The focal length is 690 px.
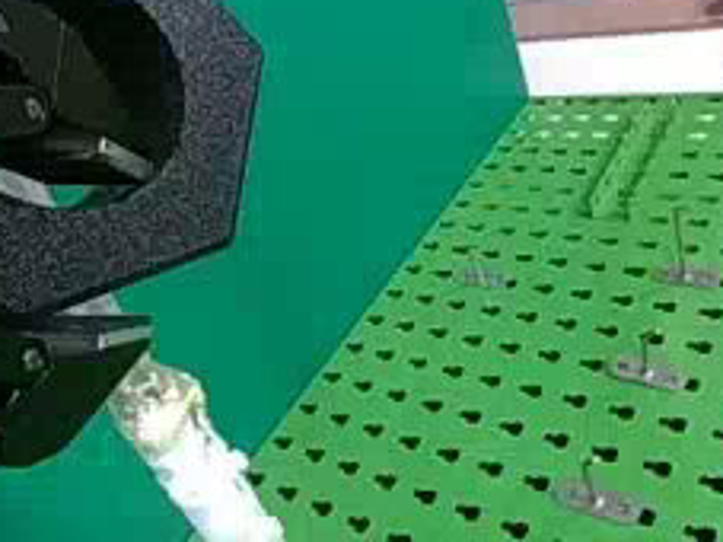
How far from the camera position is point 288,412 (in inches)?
33.30

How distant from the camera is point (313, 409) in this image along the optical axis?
847mm

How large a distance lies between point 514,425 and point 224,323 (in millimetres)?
328

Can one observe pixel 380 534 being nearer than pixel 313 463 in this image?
Yes

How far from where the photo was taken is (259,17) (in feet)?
2.470

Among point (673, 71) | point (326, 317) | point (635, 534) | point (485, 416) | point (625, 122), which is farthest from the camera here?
point (673, 71)

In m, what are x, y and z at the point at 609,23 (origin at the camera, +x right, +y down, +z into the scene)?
(0.670, -0.667, 1.771)

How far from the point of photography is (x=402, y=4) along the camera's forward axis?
924mm

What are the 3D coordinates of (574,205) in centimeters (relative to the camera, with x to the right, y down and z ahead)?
(29.9, -9.2, 93.7)

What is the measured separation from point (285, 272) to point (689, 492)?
0.482 metres

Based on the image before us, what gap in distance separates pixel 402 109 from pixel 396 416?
0.424 metres

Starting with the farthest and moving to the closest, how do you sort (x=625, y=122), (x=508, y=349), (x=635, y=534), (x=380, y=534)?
(x=625, y=122) → (x=508, y=349) → (x=380, y=534) → (x=635, y=534)

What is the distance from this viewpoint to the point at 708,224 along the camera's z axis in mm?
812

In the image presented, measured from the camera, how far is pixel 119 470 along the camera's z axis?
0.690 meters

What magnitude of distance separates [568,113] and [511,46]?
0.501 feet

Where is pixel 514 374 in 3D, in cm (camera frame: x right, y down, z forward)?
(17.0, 11.4, 75.3)

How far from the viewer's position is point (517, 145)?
3.669 ft

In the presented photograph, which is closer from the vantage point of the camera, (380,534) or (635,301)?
(380,534)

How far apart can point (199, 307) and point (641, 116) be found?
73.2 cm

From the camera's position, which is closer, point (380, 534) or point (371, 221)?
point (380, 534)

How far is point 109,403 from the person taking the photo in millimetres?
344

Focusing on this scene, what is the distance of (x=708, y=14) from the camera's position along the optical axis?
159.9cm

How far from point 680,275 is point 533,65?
95.7 cm
